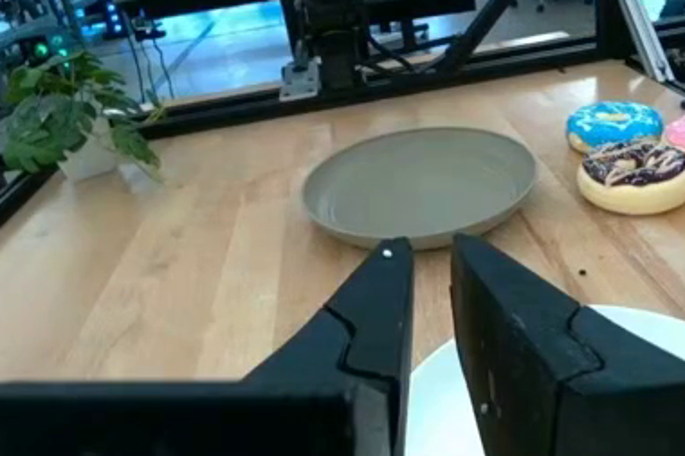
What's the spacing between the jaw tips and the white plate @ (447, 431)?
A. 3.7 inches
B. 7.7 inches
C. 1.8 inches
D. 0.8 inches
B
